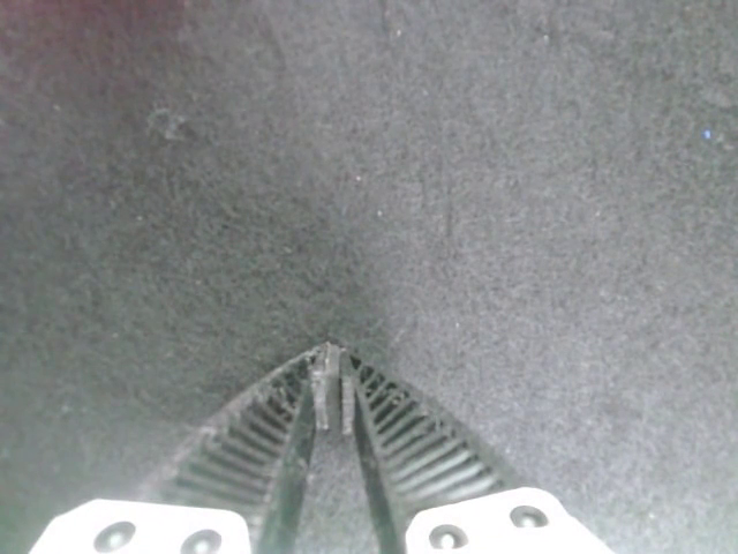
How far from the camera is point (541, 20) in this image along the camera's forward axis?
12.9 cm

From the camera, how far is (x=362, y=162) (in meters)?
0.13

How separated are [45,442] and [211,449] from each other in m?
0.06

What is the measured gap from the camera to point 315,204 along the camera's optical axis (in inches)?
5.05

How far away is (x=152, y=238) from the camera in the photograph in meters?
0.13

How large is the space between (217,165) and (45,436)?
3.06 inches

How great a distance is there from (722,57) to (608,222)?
5.1 centimetres

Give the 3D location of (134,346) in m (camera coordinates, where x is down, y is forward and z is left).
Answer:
(0.019, 0.127, 0.055)

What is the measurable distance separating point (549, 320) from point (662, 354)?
3.2 centimetres

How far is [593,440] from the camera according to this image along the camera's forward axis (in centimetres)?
13.7

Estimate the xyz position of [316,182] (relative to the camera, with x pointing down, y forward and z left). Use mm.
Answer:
(-21, 128, 11)

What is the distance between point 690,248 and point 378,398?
0.296 ft

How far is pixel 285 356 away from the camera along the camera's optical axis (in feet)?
0.43

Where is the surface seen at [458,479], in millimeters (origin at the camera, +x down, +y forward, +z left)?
(39, 96, -18)

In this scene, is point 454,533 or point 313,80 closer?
point 454,533

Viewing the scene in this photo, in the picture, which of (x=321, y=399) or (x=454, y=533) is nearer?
(x=454, y=533)

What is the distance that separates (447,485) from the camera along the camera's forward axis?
9.5 centimetres

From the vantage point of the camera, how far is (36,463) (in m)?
0.13

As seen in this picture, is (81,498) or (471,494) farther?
(81,498)

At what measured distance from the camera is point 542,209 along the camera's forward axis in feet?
0.43

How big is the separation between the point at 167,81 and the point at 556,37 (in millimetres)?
95
